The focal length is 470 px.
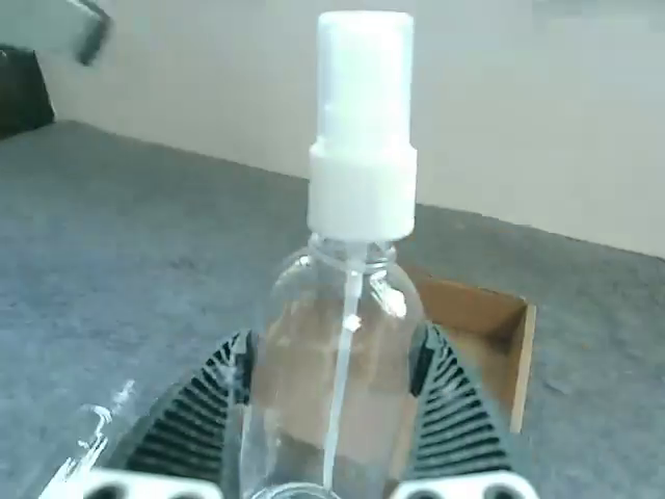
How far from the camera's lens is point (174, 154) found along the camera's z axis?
60.3 cm

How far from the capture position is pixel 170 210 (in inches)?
19.23

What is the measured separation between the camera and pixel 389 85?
79 millimetres

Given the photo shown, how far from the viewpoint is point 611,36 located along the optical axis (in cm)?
37.3

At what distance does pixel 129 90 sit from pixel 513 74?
1.561 feet

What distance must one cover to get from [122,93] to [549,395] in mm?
610

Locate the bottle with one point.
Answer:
(338,344)

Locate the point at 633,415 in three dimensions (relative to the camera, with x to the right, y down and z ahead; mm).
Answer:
(179, 102, 291)

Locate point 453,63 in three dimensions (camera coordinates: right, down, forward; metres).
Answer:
(0.101, -0.172, 0.434)

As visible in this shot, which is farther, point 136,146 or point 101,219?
point 136,146

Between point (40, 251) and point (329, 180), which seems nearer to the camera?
point (329, 180)

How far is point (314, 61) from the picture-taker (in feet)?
1.61

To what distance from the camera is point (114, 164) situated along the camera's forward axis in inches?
22.68

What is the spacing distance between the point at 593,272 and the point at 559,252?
1.43 inches

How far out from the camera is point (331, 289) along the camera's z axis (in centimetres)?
9.8

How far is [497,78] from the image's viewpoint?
0.42 meters

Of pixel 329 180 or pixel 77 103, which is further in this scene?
pixel 77 103

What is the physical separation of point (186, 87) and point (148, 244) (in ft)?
0.78
